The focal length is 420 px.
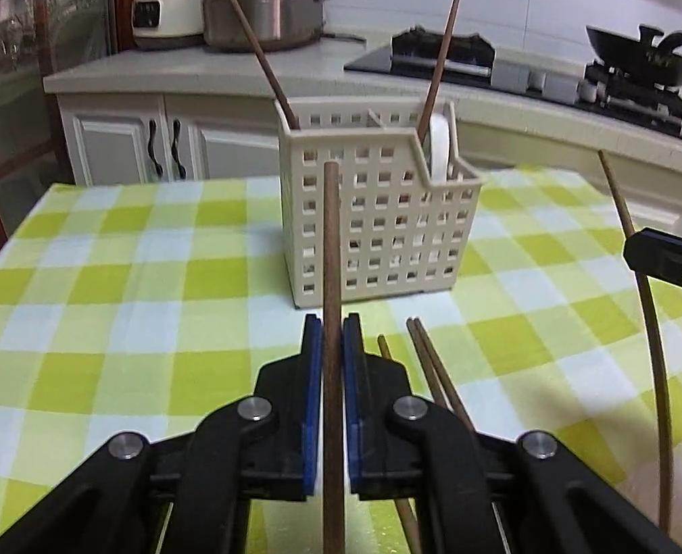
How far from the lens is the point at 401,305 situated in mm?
345

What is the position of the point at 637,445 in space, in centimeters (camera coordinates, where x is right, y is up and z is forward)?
(21.1, -12.9, 22.7)

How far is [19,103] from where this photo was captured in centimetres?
84.0

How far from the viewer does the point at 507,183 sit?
0.546m

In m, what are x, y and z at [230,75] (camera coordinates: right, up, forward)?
(-0.195, 0.350, 0.652)

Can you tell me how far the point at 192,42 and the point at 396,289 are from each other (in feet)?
3.169

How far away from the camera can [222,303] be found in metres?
0.336

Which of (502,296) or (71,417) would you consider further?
(502,296)

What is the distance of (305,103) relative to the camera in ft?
0.994

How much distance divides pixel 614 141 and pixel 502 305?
16.34 inches

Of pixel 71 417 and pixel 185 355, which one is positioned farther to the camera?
pixel 185 355

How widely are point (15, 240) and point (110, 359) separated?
25.2 cm

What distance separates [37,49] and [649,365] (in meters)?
1.457

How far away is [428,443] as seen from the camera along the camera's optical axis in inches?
2.88

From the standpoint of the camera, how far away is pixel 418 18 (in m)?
0.999

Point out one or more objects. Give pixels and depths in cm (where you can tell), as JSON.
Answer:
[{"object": "wok", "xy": [646, 55], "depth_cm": 56.9}, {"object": "white spoon", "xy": [440, 150], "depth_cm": 32.5}, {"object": "gas hob", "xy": [429, 48]}, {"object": "brown chopstick", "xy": [333, 255]}, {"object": "cream slotted utensil basket", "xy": [376, 214], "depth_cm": 29.0}]

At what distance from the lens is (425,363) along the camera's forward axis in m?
0.294

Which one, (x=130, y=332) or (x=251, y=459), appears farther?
(x=130, y=332)
